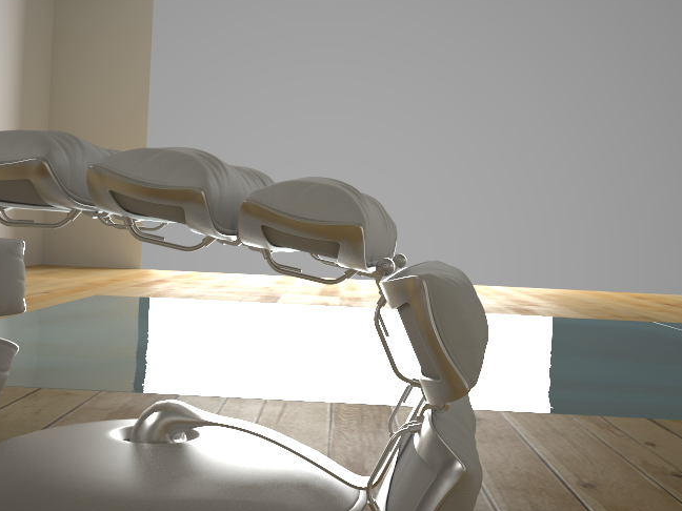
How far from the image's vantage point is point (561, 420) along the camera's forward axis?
1.79 m

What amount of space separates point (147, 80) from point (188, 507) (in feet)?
20.3

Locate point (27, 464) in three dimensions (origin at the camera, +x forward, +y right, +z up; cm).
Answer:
(109, -36, -24)

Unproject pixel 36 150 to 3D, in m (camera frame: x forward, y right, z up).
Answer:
(0.94, -0.31, 0.11)

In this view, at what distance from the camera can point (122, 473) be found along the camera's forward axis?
3.46ft

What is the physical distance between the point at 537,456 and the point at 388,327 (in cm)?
194

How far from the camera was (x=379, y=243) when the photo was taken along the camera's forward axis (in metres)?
1.11

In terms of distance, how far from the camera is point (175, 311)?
3628mm

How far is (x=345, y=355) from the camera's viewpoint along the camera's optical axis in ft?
8.42

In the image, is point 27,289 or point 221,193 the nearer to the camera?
point 221,193

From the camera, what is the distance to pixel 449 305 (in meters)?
0.89

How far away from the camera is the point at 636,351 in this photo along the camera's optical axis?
3.02 meters

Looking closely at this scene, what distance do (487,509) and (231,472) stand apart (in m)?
0.33

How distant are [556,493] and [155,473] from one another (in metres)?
0.55

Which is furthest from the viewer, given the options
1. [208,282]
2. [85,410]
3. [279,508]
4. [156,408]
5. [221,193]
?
[208,282]

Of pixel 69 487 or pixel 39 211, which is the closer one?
pixel 69 487

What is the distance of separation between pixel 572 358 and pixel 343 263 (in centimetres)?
197

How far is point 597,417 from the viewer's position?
183 cm

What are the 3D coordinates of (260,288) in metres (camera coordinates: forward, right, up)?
(5.30, -0.46, -0.19)

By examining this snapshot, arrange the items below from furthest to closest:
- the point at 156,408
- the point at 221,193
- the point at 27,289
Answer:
the point at 27,289, the point at 156,408, the point at 221,193

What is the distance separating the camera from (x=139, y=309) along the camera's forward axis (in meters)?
3.64

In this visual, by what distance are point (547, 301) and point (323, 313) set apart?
6.58 feet

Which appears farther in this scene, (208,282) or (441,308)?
(208,282)
